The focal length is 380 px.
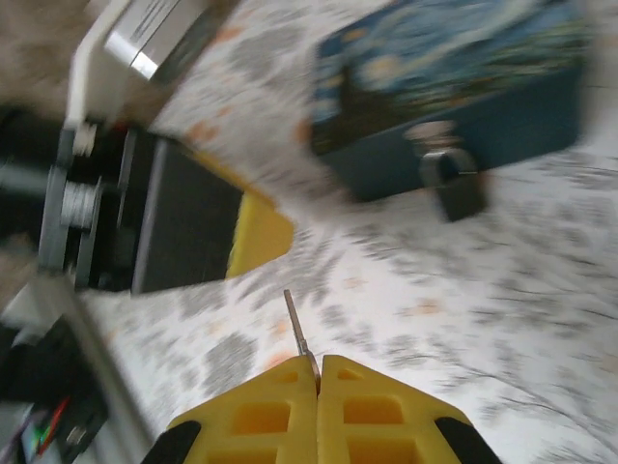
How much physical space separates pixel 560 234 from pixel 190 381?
0.311 m

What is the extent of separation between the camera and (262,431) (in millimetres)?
72

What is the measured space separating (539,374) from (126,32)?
0.256 meters

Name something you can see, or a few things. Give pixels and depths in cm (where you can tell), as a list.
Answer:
- padlock (452, 184): 24.7 cm
- key (298, 328)

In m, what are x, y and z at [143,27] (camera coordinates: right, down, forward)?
(-0.068, -0.082, 0.150)

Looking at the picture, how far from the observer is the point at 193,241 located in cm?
15.1

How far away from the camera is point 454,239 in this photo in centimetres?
26.0

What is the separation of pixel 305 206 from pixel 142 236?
22.3 cm

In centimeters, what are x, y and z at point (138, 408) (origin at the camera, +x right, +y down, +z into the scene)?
(-16.6, 16.9, 35.8)

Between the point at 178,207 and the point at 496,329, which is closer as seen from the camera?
the point at 178,207

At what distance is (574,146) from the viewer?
24.1cm

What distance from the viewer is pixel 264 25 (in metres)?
0.570

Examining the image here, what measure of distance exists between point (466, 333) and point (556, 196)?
103 millimetres

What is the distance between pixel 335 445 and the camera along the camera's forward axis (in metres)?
0.057

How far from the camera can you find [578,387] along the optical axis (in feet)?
0.621

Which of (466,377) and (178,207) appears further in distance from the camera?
(466,377)

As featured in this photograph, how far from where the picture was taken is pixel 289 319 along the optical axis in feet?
1.008
